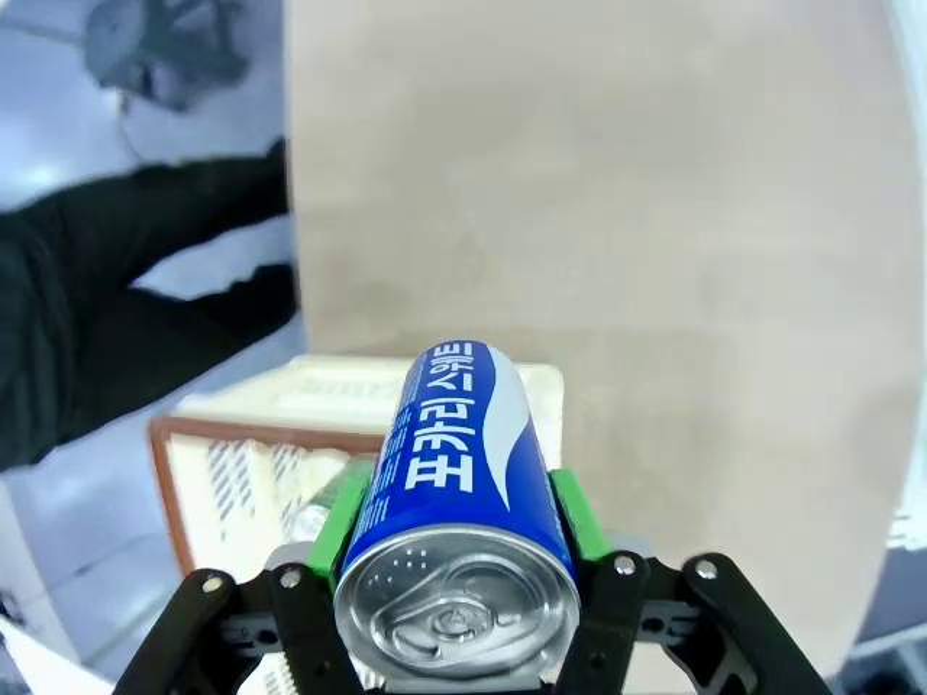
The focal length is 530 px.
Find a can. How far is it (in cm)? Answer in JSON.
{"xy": [455, 590], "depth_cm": 9.9}
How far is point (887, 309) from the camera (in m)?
0.358
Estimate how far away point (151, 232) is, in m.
0.719
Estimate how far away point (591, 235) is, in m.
0.409
